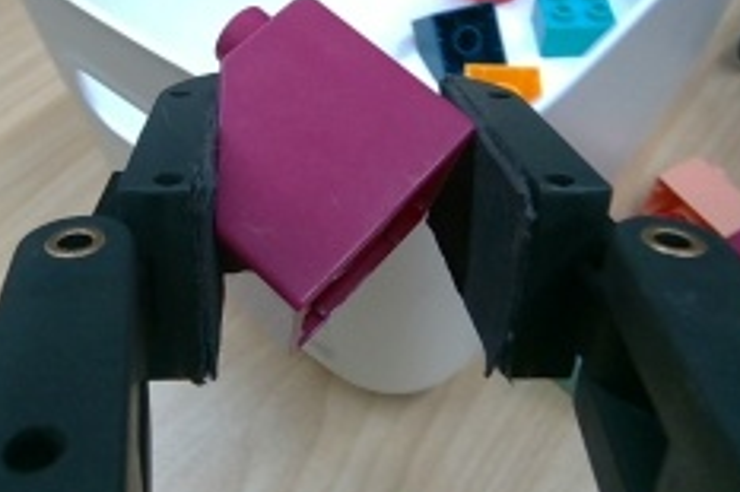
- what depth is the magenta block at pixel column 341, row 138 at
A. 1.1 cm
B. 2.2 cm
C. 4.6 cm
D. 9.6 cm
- D. 9.6 cm
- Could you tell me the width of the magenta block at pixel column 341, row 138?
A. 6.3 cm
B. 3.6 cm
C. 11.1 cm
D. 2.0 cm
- B. 3.6 cm
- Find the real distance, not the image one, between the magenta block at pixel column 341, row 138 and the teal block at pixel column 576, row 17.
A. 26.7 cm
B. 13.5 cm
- A. 26.7 cm
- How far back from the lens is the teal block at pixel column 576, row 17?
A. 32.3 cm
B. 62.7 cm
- A. 32.3 cm
